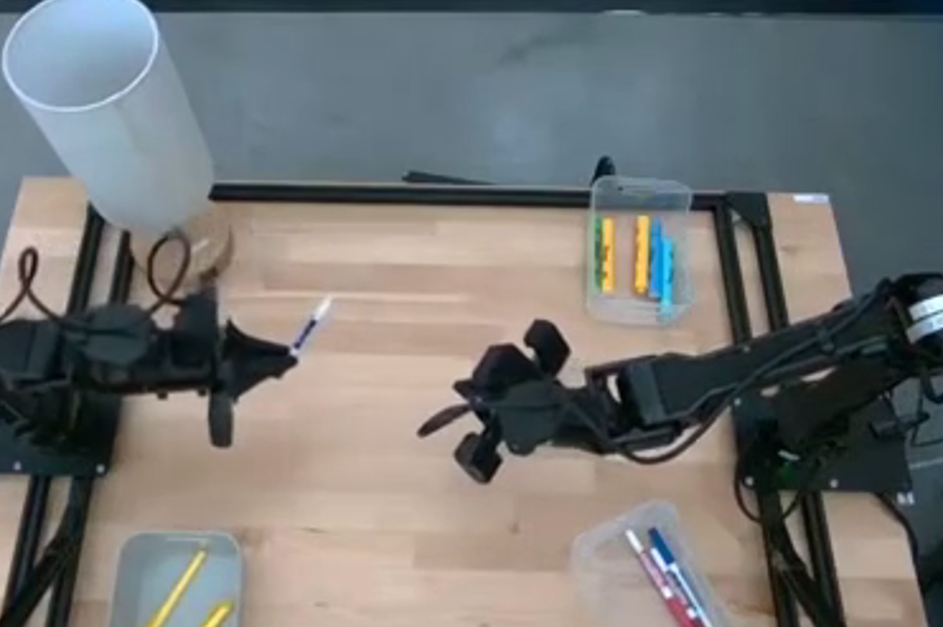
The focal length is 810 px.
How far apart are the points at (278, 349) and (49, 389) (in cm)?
23.0
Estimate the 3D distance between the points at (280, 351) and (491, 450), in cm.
25.0
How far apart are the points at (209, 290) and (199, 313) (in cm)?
8.8
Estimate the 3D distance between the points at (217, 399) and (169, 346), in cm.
8.0
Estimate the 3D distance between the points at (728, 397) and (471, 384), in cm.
28.6
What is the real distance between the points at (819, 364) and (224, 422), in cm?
53.9
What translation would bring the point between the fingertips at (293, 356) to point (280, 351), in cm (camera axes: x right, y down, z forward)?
-1.3, -0.6, -0.7
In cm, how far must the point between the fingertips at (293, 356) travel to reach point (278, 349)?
2.0
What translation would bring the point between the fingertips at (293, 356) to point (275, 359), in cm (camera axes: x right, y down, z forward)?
-1.6, 0.2, -1.9
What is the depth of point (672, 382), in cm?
73.0
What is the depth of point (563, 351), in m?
0.891
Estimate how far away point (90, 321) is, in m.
0.739
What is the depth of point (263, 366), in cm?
85.7
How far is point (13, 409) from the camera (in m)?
0.898
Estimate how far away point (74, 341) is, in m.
0.745
